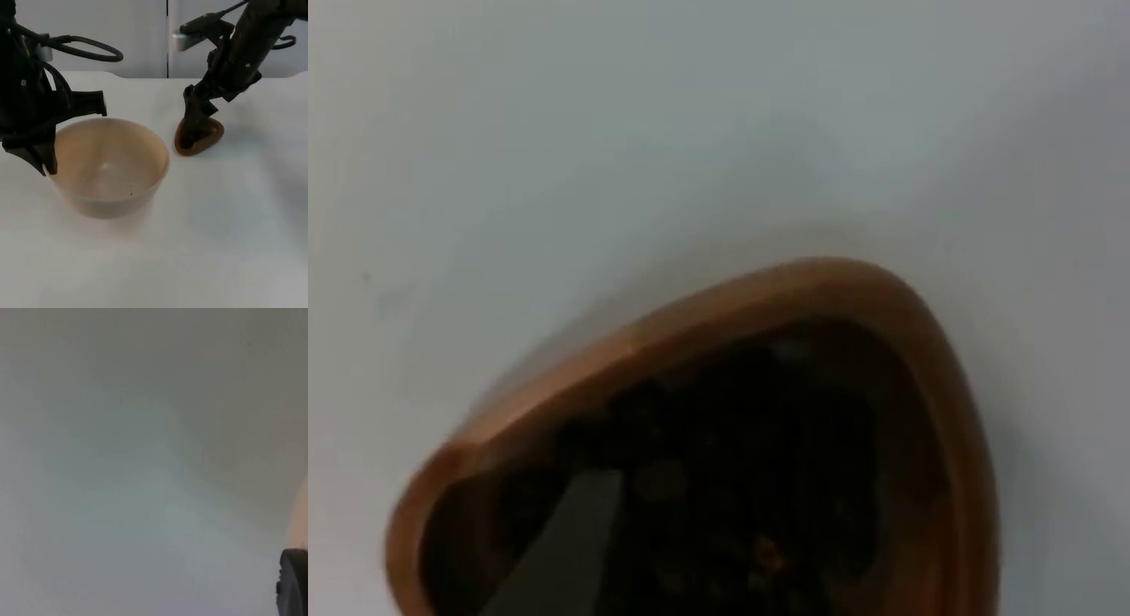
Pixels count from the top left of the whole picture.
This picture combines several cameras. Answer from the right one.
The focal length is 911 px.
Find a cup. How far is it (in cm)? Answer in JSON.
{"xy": [769, 292], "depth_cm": 15.2}
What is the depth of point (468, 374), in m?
0.17
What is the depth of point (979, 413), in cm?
16.7
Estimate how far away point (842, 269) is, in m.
0.15
